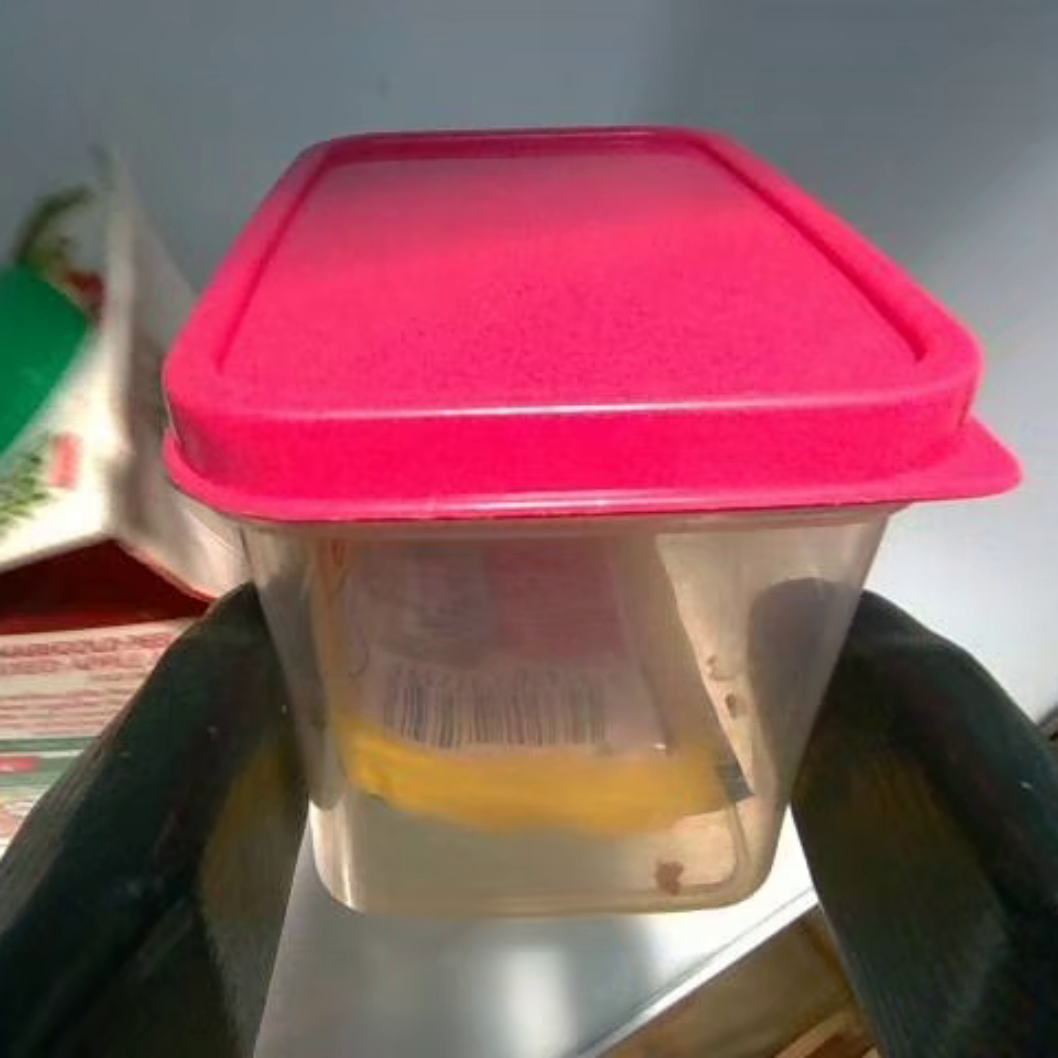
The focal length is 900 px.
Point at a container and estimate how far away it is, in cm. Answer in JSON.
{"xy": [556, 419], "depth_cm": 6.1}
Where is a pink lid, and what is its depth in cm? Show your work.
Position in the image: (576, 320)
Edges: (184, 332), (945, 313)
Apparent span = √((945 - 184)² + (332 - 313)²) = 761 px
True span ≈ 6.1 cm
Depth = focal length × true span / apparent span = 900 × 6.1 / 761 = 7.2 cm
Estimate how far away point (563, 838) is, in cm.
9.6
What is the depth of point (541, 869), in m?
0.099
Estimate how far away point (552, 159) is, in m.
0.118
